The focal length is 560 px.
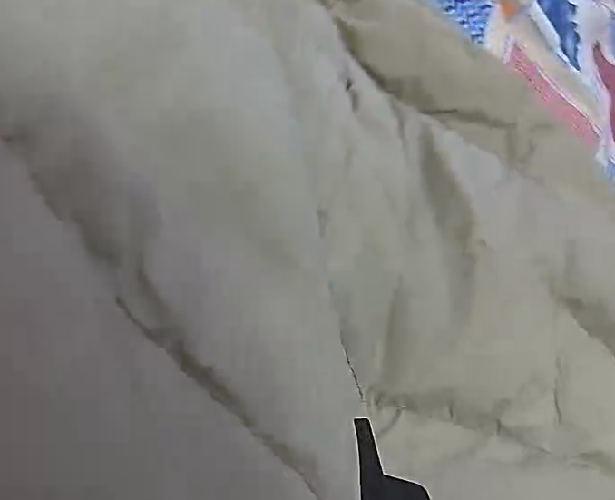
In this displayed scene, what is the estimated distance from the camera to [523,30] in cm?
43.3

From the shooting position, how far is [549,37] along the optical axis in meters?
0.447

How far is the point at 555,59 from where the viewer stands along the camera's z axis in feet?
1.502

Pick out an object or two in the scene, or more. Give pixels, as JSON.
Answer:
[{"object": "khaki quilted padded garment", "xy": [126, 181]}]

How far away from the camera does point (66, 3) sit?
0.089 m

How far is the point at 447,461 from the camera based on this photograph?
6.96 inches
